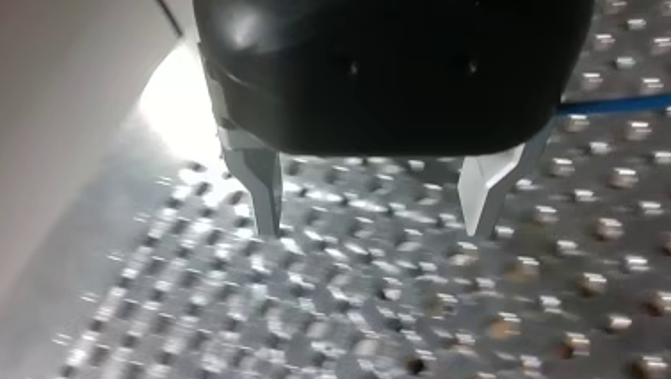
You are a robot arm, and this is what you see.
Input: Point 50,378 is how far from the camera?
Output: roughly 21.5 centimetres
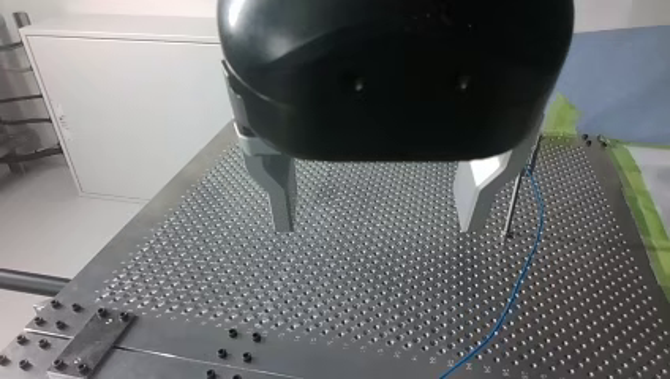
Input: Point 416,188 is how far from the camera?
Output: roughly 85.8 centimetres
